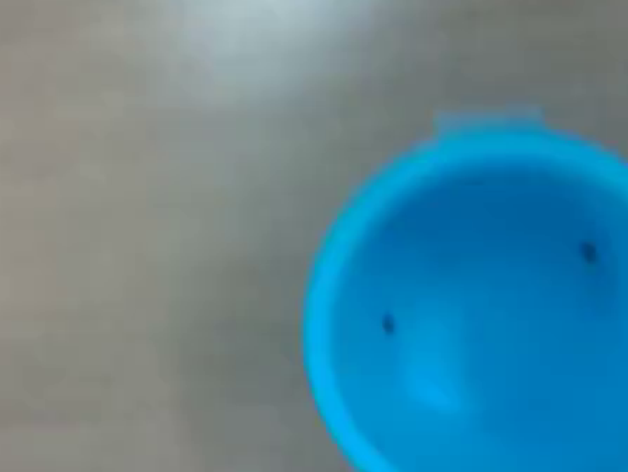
Looking through the camera, the point at x=540, y=426 is about 0.261 m away.
The point at x=506, y=200 is at a depth of 0.268 m.
The distance between the lens and the point at x=205, y=401 is 0.300 m.
The range from the camera to the point at x=433, y=34 is 0.273 m.
The Euclidean distance from the point at x=540, y=426 to the point at x=61, y=21 measures 0.201 m.
